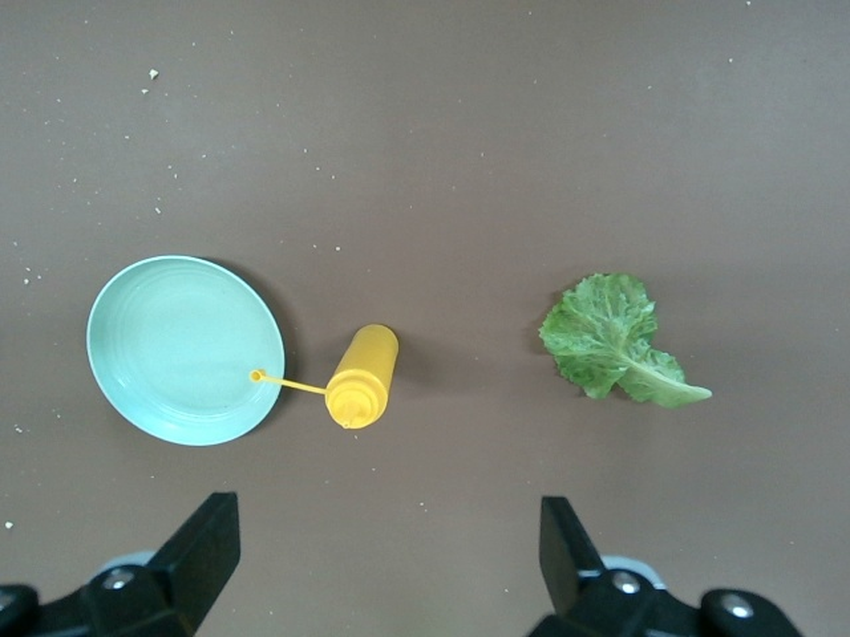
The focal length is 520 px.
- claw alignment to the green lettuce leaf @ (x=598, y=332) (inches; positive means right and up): +7, +0
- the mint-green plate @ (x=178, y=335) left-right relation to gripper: left
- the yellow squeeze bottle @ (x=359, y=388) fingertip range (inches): 9
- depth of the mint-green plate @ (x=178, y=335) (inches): 21
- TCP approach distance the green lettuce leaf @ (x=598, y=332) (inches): 13
